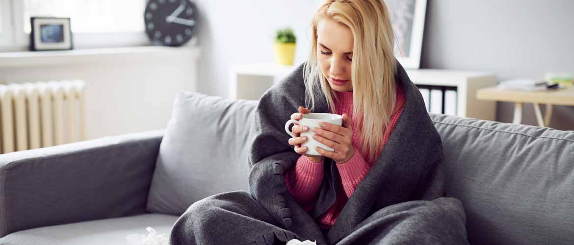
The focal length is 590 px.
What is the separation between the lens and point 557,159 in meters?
1.38

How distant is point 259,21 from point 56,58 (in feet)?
3.90

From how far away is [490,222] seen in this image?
4.65 ft

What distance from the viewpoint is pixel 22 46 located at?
3.01 m

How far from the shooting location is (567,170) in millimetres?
1353

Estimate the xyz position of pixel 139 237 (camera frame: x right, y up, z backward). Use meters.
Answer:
(-0.37, -0.29, -1.47)

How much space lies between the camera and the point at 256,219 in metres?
1.31

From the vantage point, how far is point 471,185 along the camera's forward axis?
57.4 inches

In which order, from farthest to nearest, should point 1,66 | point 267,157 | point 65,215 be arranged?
point 1,66
point 65,215
point 267,157

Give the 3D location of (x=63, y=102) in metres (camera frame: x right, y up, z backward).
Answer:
(-1.12, 0.10, -2.96)

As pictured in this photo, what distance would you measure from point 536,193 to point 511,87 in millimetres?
1117

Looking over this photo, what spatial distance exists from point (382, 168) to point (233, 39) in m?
2.49

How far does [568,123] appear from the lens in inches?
103

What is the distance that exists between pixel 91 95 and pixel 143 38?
0.59 metres

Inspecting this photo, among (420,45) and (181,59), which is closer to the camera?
(420,45)

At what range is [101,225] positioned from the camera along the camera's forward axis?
174 centimetres

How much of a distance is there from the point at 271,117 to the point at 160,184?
22.0 inches

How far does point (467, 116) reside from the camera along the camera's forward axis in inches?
99.8

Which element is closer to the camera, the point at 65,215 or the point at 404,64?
the point at 65,215

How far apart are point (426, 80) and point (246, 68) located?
1045 millimetres

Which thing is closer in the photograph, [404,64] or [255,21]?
[404,64]

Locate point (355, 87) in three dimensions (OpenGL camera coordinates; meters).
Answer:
(0.16, 0.08, -1.39)

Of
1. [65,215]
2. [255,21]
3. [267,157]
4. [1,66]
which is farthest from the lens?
[255,21]
